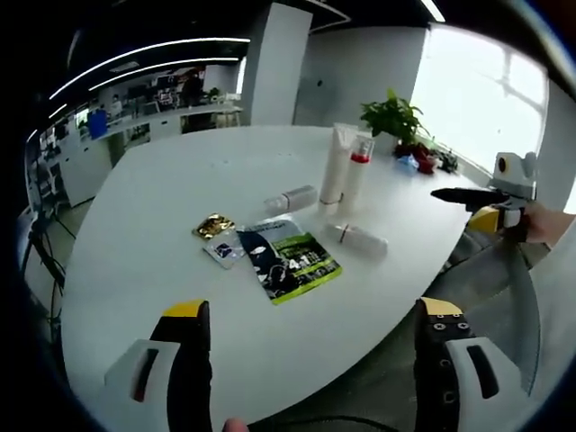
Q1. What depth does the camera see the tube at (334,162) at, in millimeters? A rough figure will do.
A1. 321

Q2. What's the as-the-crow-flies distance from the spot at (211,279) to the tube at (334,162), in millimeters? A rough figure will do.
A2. 274

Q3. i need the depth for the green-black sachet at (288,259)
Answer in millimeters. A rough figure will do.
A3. 283

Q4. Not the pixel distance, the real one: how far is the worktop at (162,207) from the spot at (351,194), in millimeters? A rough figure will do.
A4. 418

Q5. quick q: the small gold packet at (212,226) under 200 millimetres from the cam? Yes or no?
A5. No.

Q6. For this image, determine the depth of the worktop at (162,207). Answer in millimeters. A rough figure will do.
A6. 331

